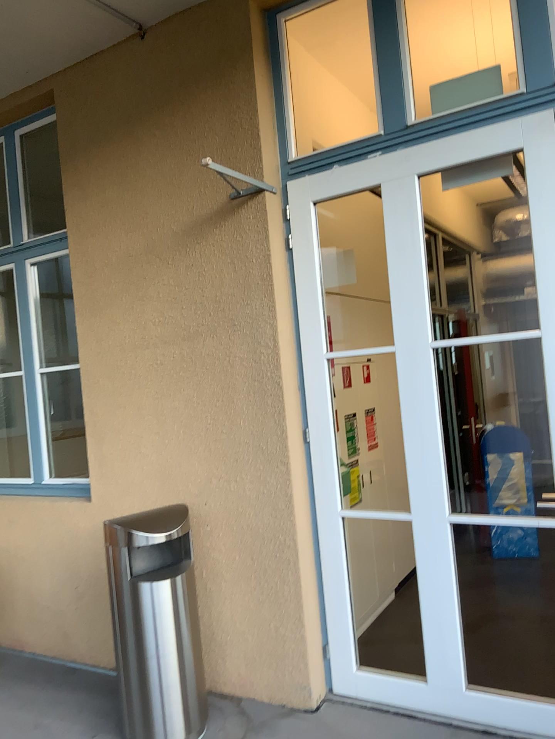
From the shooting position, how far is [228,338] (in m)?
3.13

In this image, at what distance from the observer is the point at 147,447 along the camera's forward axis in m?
3.43

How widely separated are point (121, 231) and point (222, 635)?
2.26m

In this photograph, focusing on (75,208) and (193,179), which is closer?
(193,179)

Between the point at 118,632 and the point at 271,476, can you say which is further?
the point at 271,476

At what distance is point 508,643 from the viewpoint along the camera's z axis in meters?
3.46

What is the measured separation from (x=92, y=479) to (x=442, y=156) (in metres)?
2.61

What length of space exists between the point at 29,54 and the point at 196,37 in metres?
1.00

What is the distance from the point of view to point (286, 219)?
311 centimetres

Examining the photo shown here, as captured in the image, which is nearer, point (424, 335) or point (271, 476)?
point (424, 335)

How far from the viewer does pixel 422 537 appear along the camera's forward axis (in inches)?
110

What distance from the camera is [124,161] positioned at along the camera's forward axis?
11.4 ft

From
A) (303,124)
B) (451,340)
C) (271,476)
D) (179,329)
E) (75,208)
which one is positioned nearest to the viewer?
(451,340)

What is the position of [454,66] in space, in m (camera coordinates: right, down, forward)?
(1.10, -1.83, 3.81)

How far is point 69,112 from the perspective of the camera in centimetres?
368

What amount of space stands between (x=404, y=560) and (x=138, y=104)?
3.36m

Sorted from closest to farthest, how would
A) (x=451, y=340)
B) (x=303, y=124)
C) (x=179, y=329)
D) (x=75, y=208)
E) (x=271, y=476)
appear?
(x=451, y=340) → (x=271, y=476) → (x=179, y=329) → (x=75, y=208) → (x=303, y=124)

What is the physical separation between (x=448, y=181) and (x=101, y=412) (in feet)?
7.44

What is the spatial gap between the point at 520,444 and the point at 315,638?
275cm

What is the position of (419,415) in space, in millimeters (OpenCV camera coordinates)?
(653, 248, 2811)

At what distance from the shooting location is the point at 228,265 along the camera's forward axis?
3.13m

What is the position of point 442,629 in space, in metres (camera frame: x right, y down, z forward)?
(0.75, 1.20, 2.76)

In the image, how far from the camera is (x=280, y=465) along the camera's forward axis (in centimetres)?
300
